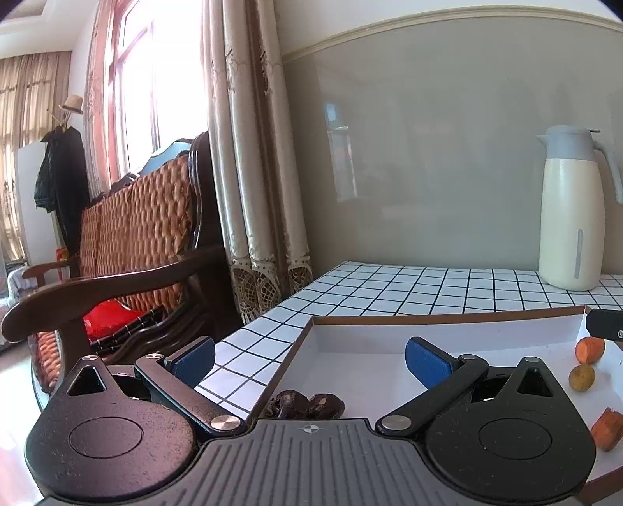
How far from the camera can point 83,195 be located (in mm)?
1565

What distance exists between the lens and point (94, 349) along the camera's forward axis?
56.7cm

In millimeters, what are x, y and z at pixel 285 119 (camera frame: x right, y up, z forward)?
(-61, 347, 611)

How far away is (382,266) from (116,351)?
68.1 centimetres

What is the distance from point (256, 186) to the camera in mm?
625

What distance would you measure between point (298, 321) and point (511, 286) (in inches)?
14.41

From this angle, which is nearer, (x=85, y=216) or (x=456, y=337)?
(x=456, y=337)

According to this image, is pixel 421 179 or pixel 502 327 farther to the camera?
pixel 421 179

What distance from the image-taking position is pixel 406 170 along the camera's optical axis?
57.2 cm

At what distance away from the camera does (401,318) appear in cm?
29.2

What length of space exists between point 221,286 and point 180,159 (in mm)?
404

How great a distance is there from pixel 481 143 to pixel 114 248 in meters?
1.41

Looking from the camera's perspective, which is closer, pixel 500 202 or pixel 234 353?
pixel 234 353

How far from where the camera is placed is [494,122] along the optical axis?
438mm

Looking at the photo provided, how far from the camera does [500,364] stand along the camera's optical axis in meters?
0.24

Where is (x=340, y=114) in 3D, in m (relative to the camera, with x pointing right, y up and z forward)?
(0.066, 0.361, 0.611)

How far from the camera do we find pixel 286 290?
0.70 m
